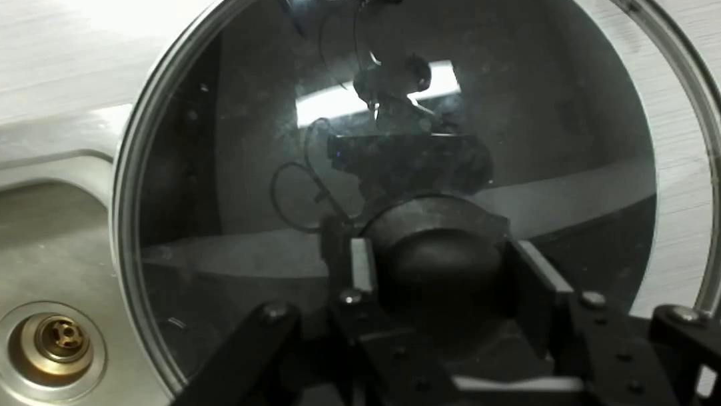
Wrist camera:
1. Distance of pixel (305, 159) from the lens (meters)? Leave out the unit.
0.205
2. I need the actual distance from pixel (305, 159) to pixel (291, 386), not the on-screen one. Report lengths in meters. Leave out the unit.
0.108
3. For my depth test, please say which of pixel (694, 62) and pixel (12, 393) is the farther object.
pixel (12, 393)
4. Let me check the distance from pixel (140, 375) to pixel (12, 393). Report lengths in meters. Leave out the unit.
0.141
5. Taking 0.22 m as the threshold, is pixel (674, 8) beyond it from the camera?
Yes.
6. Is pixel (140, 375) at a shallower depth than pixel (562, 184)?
No.
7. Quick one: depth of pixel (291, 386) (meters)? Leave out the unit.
0.116
